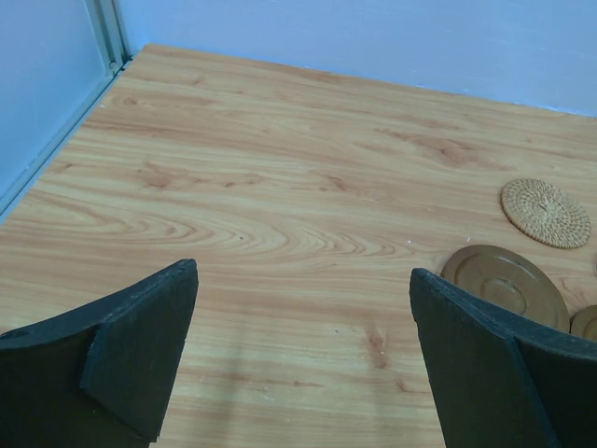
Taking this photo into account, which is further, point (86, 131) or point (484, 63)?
point (484, 63)

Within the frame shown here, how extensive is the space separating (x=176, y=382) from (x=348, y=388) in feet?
0.389

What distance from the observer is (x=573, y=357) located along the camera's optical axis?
61mm

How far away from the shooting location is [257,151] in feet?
1.339

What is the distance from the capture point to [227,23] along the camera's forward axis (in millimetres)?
509

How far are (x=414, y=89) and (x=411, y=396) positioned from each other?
447 millimetres

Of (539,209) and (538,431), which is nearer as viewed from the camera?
(538,431)

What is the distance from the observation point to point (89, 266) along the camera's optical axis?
0.292 metres

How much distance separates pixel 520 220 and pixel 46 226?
460 mm

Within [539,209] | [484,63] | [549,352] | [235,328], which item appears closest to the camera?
[549,352]

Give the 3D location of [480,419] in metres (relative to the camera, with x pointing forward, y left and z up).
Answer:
(0.088, -0.043, -0.047)

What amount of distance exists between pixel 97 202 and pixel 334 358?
25.4cm

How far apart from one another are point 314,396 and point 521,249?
260 millimetres

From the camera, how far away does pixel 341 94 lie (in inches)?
20.04

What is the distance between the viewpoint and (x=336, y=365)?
10.51 inches

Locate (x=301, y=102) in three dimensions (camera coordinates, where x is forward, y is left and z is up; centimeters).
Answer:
(48.3, 0.3, 16.6)

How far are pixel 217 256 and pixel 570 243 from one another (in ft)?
1.169

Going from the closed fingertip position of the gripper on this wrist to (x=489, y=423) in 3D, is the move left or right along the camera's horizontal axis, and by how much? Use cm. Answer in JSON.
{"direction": "right", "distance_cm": 4.4}

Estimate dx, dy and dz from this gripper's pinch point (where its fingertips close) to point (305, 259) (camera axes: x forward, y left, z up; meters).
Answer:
(0.175, -0.002, -0.010)

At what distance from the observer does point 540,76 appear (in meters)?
0.527

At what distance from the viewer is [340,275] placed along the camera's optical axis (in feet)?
1.043

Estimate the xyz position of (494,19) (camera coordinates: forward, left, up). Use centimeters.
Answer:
(47.7, -25.3, 27.6)

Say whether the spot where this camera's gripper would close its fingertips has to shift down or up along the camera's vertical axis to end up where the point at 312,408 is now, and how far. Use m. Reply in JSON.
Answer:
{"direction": "down", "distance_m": 0.104}

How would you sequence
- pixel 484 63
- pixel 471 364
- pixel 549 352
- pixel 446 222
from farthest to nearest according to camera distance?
pixel 484 63, pixel 446 222, pixel 471 364, pixel 549 352

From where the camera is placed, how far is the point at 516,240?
14.71 inches

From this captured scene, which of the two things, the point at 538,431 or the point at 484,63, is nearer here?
the point at 538,431

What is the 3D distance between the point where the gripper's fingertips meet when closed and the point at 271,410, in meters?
0.140
